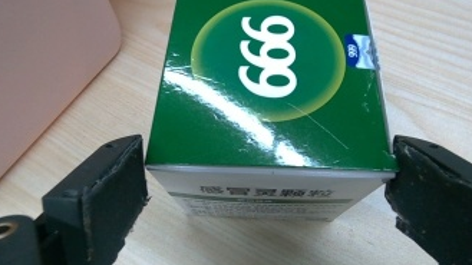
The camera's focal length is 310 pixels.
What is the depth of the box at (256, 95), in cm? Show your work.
Real span ≈ 6.3 cm
Edge pixels: (158, 93), (382, 99)
Span in pixels = sqrt((382 - 158)^2 + (99 - 93)^2) = 224 px
Distance = focal length * real span / span in pixels = 310 * 6.3 / 224 = 8.7 cm
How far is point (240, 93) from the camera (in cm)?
8.8
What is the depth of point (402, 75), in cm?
19.7
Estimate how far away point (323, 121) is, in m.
0.084
